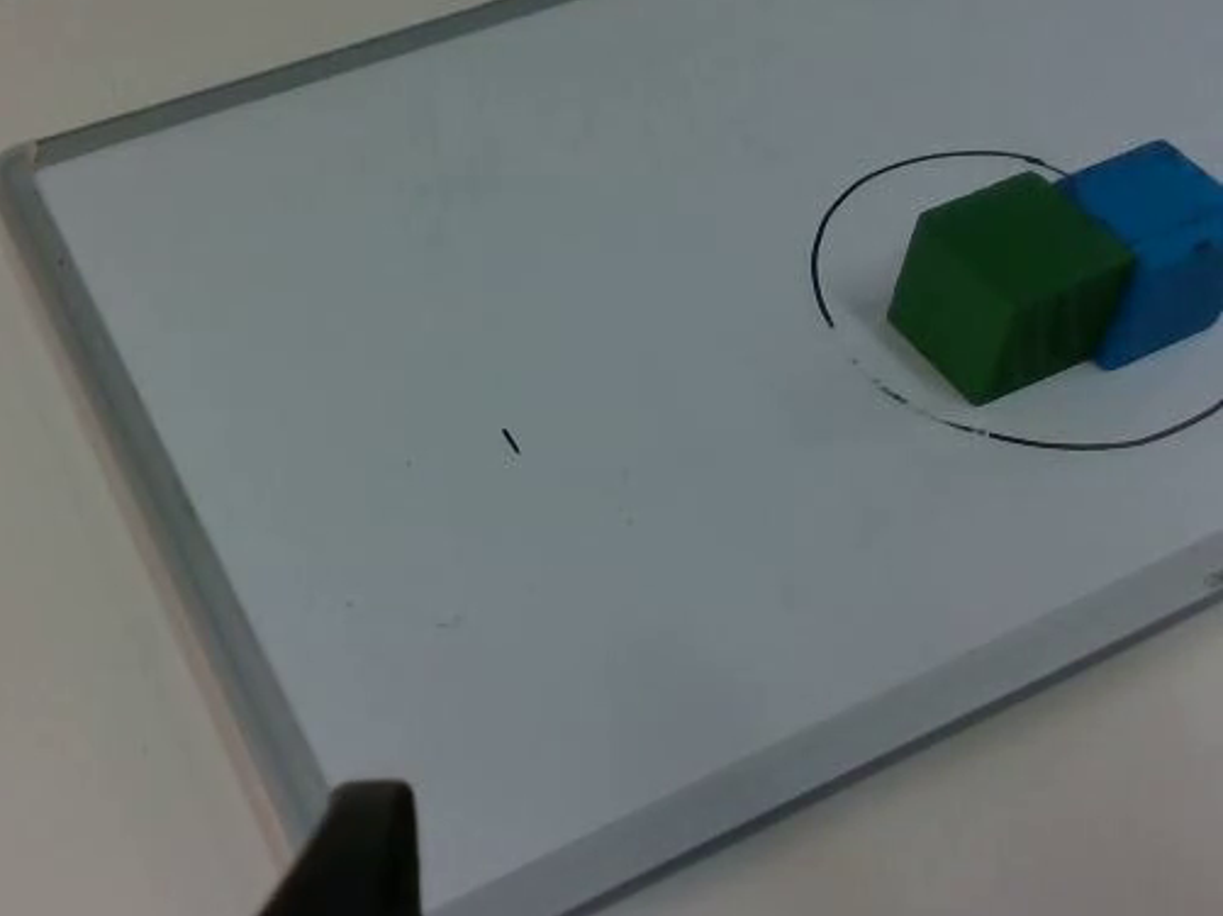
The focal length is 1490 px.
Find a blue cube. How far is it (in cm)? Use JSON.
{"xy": [1151, 193], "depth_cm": 50.1}
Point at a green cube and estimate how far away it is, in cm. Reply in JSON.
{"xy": [1009, 291], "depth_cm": 47.7}
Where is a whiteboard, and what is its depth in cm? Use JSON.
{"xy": [571, 534], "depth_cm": 48.2}
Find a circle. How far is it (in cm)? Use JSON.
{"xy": [1085, 410], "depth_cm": 50.9}
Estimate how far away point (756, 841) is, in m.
0.414
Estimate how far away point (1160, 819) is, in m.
0.415
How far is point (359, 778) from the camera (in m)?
0.428
